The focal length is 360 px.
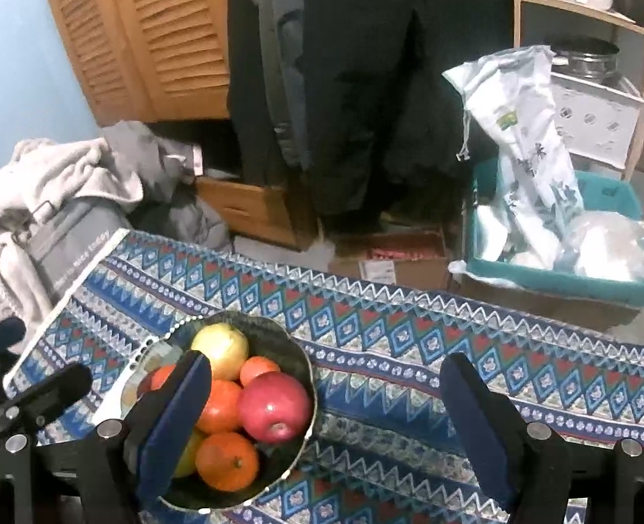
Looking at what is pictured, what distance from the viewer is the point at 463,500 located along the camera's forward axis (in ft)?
0.88

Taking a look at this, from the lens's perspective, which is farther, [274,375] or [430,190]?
[430,190]

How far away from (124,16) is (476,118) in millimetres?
839

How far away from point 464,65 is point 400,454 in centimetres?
47.8

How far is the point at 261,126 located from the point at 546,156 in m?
0.52

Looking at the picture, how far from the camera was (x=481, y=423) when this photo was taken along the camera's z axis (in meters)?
0.08

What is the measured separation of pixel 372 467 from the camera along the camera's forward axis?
0.29 metres

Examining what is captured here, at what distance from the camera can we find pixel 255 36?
514 mm

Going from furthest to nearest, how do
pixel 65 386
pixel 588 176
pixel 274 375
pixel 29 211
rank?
pixel 588 176, pixel 29 211, pixel 274 375, pixel 65 386

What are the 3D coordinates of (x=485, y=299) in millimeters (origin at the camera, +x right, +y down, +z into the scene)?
(258, 59, 519)

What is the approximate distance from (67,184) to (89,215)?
0.08 meters

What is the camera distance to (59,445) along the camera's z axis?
6.4 centimetres

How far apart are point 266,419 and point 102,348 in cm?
33.1

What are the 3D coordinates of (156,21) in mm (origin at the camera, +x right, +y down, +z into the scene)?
(-386, -559, 625)

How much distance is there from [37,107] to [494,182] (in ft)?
4.26

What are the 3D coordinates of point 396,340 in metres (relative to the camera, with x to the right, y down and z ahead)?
(0.083, 0.086, 0.383)

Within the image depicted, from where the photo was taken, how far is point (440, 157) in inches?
22.47

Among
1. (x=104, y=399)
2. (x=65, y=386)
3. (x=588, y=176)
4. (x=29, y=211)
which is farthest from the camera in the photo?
(x=588, y=176)

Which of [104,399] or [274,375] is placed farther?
[104,399]

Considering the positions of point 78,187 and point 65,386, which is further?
point 78,187

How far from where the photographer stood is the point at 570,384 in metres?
0.31

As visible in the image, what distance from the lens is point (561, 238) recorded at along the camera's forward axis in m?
0.48

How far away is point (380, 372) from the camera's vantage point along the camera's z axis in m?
0.36
